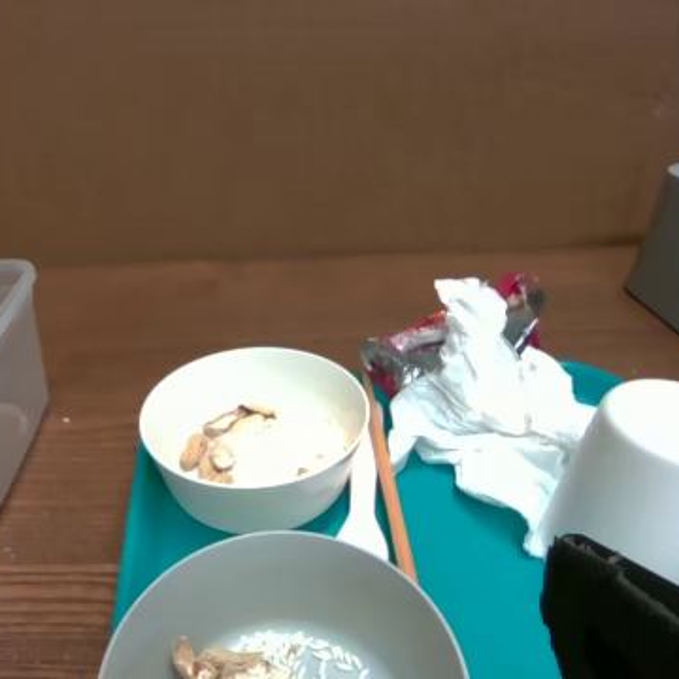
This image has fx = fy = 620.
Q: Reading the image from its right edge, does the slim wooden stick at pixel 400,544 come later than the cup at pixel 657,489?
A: Yes.
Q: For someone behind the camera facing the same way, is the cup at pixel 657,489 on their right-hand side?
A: Yes.
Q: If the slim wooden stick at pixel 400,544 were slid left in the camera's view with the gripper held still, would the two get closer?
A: Yes.
